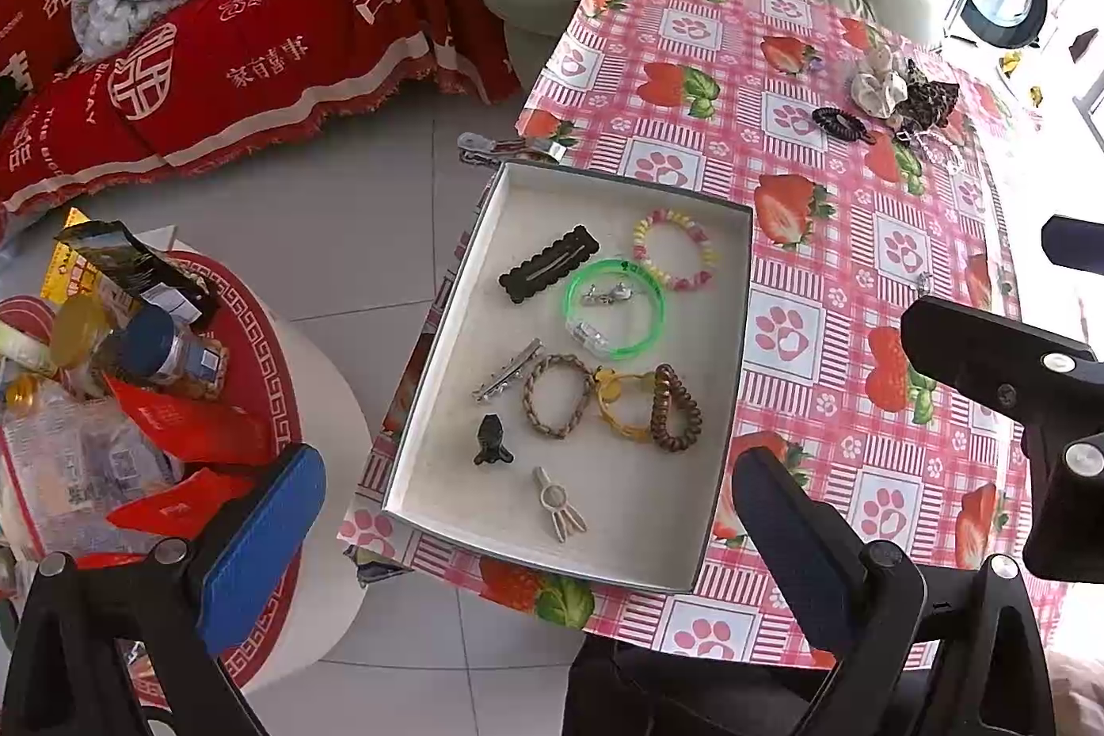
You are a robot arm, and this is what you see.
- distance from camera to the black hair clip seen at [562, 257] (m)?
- approximately 0.383 meters
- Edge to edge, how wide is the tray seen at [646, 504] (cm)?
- approximately 21.9 centimeters
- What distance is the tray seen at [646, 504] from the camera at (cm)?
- approximately 31.1 centimeters
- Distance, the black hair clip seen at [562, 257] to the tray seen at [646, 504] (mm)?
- approximately 197 millimeters
